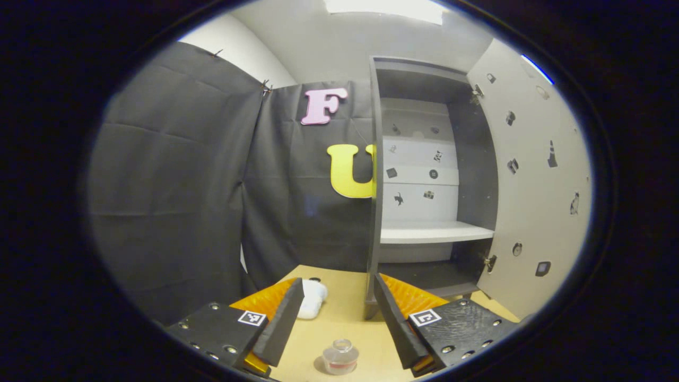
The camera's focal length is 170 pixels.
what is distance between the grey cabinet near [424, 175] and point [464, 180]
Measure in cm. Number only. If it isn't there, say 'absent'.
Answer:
18.3
